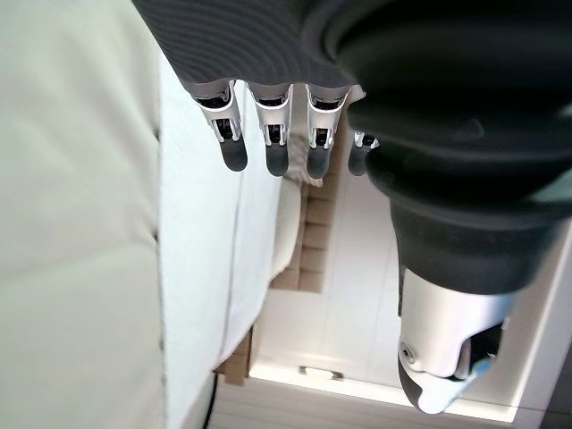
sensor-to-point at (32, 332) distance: 29 centimeters
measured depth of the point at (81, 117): 30 centimeters
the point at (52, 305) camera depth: 31 centimeters
